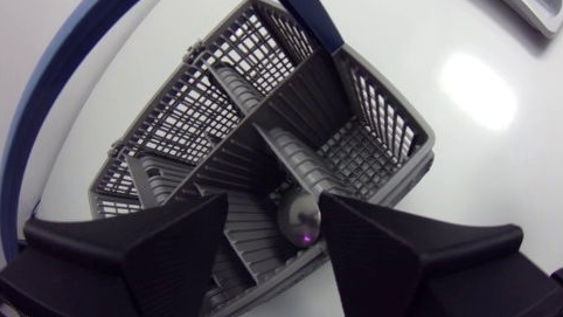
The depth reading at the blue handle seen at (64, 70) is 5 cm.
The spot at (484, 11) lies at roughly 19 cm from the camera.
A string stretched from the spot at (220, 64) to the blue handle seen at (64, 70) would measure 13 cm.
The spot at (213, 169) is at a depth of 15 cm.
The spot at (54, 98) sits 6 cm from the camera.
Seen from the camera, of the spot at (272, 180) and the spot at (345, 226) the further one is the spot at (272, 180).
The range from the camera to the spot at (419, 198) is 20 cm.
